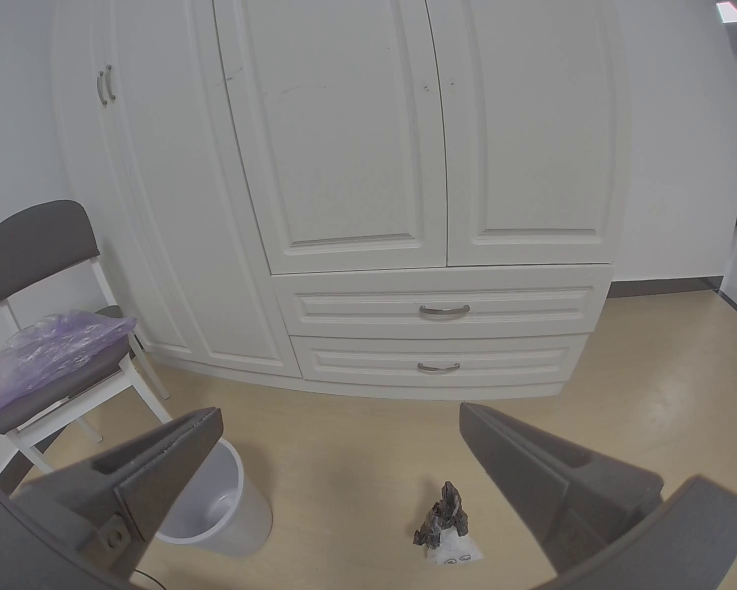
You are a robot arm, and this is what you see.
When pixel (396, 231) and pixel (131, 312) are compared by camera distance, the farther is pixel (131, 312).
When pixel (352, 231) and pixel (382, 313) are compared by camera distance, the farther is pixel (382, 313).
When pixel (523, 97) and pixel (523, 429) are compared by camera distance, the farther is pixel (523, 97).
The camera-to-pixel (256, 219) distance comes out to 0.519 m.
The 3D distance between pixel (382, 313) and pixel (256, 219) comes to 0.357 m.
